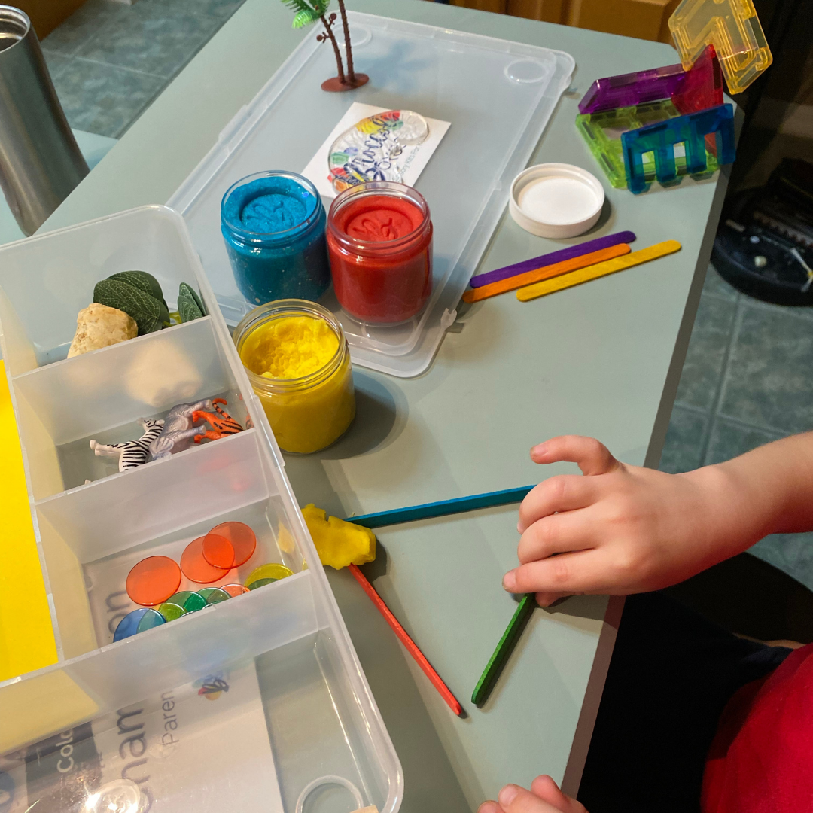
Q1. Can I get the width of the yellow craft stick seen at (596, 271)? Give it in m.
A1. 0.008 meters

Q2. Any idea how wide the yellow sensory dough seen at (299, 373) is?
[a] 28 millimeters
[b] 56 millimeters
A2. b

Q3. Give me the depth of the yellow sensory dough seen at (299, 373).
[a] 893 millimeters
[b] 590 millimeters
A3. b

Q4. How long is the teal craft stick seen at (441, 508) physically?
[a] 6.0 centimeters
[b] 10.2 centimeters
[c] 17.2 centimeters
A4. b

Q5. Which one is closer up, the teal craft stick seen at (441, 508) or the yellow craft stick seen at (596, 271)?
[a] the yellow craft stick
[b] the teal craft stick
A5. b

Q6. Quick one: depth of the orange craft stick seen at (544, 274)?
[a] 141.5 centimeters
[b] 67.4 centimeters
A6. b

